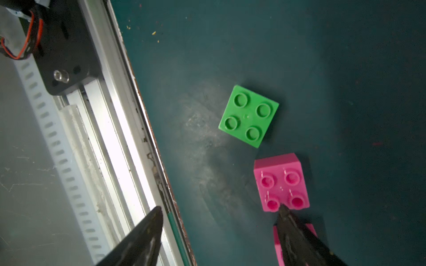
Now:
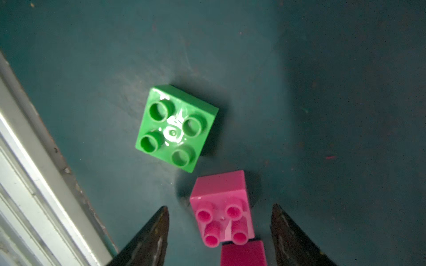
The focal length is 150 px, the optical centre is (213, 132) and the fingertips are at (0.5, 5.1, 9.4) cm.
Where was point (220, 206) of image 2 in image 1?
[279, 176]
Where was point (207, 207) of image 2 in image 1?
[269, 175]
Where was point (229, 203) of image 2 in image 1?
[288, 171]
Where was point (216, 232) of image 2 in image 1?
[276, 197]
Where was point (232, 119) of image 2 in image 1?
[286, 113]
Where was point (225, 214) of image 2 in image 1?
[284, 181]
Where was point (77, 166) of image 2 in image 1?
[163, 148]
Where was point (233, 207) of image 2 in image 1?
[291, 174]
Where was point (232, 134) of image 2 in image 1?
[286, 124]
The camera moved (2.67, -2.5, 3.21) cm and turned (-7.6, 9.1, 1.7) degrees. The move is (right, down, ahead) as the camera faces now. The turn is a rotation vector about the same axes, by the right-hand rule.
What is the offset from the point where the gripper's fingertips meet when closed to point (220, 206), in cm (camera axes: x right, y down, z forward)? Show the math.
In image 1: (279, 176)
Lens distortion: small
With the camera's turn undone = (279, 176) rotated by (7.6, -9.1, -1.7) degrees = (252, 152)
Disparity in y = 152 − 206 = -54 px
Pixels from centre = 152 − 132 = 20 px
Depth = (focal length × move down − pixels from centre × move ahead) / disparity = (150 × (-2.5) − 20 × 3.21) / (-54) = (-375 − 64.2) / (-54) = -439.2 / (-54) = 8.1 cm
Right of the camera ≈ 0.4 cm
Down from the camera ≈ 3.8 cm
From the fingertips = (right, down, depth) − fingertips = (0.4, 3.8, 8.1) − (0.5, 5.1, 9.4) = (-0.1, -1.3, -1.3) cm
If I closed now, would that point be between the fingertips? maybe
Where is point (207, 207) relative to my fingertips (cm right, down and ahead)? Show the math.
In image 1: (269, 175)
Lens distortion: small
With the camera's turn undone = (269, 175) rotated by (7.6, -9.1, -1.7) degrees = (243, 152)
Disparity in y = 152 − 207 = -55 px
Pixels from centre = 152 − 132 = 20 px
Depth = (focal length × move down − pixels from centre × move ahead) / disparity = (150 × (-2.5) − 20 × 3.21) / (-55) = (-375 − 64.2) / (-55) = -439.2 / (-55) = 8.0 cm
Right of the camera ≈ -0.3 cm
Down from the camera ≈ 3.8 cm
From the fingertips = (right, down, depth) − fingertips = (-0.3, 3.8, 8.0) − (0.5, 5.1, 9.4) = (-0.8, -1.3, -1.4) cm
If I closed now, would that point be between the fingertips? no
